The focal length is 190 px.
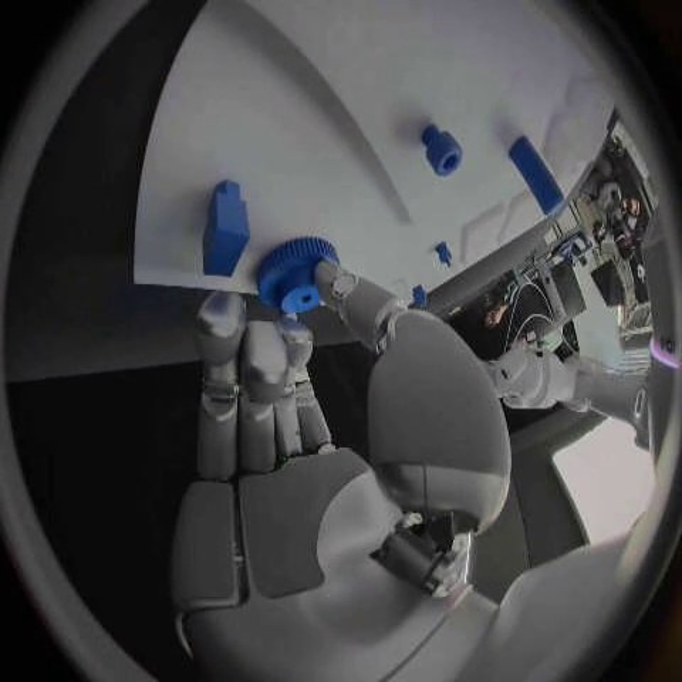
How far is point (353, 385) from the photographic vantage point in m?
0.93

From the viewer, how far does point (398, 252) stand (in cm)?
16.4

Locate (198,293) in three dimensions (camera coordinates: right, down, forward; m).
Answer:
(-0.099, -0.027, 0.116)

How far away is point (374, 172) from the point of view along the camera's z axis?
82 millimetres

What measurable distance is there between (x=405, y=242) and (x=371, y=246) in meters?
0.04

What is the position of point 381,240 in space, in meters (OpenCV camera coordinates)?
(0.035, -0.062, 0.139)

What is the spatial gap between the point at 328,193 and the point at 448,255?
14.7 centimetres

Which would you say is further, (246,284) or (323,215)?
(246,284)

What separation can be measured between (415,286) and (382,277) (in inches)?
3.96

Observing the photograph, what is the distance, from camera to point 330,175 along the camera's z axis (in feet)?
0.25

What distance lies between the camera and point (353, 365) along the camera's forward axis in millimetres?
987

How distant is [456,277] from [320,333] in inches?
11.39

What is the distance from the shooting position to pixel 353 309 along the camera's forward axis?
0.09m

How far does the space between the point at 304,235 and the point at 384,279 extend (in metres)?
0.12

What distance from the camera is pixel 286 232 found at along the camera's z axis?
10.0cm

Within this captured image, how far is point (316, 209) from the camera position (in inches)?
3.66

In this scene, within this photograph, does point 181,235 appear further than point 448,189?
No

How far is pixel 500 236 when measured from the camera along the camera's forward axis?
0.20 m

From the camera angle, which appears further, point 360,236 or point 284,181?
point 360,236

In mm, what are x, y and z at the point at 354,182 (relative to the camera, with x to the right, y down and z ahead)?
(9, -64, 84)

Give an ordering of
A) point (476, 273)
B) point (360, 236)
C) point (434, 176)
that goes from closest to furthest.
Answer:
1. point (434, 176)
2. point (360, 236)
3. point (476, 273)

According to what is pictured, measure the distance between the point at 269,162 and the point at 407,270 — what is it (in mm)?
184

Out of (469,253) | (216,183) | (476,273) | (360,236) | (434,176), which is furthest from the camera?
(476,273)
